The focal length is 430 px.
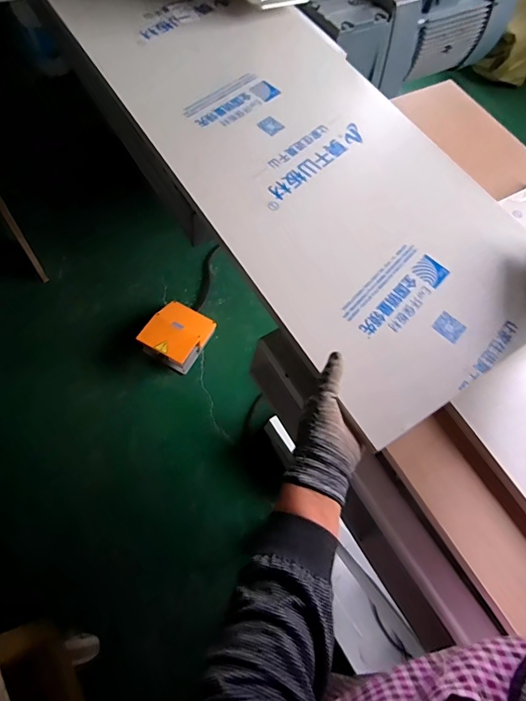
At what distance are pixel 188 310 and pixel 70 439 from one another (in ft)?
1.79

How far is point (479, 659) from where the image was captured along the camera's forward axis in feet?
0.92

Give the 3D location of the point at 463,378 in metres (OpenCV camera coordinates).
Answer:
(0.236, 0.033, 0.521)

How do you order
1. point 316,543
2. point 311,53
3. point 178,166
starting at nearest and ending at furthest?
point 316,543
point 178,166
point 311,53

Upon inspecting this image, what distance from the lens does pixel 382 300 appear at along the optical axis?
0.55 m

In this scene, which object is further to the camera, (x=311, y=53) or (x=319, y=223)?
(x=311, y=53)

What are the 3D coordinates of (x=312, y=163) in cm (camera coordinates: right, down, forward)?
(7.3, -28.1, 63.9)

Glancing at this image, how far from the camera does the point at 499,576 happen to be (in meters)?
0.49

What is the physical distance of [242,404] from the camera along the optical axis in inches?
57.19

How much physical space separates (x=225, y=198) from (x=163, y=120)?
0.554 feet

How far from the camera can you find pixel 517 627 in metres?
0.47

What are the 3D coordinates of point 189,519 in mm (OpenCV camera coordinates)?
(-219, 493, 1282)

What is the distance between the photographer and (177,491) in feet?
4.29

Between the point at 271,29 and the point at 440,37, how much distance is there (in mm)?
507

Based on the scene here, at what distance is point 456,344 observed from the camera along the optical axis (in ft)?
1.77

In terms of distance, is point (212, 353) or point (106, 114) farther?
point (212, 353)

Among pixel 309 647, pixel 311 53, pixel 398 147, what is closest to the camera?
pixel 309 647

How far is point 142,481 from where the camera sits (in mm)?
1313

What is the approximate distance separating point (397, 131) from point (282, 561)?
2.089 ft

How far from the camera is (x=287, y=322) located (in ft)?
1.71

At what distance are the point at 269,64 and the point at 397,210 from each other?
345mm

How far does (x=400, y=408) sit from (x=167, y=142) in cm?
48.3

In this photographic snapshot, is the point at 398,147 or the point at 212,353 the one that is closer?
the point at 398,147
